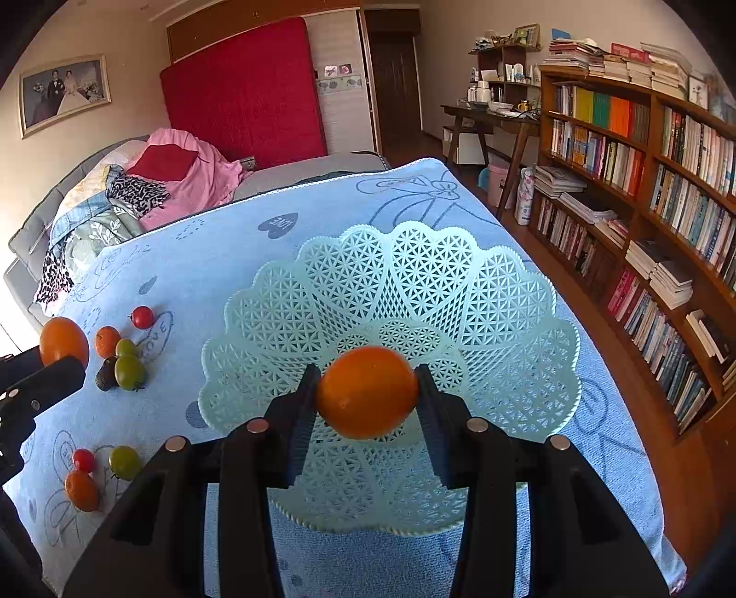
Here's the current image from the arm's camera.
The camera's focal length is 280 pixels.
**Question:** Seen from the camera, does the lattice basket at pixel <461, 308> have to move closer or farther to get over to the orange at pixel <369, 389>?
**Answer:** closer

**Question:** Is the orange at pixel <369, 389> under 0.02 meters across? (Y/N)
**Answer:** N.

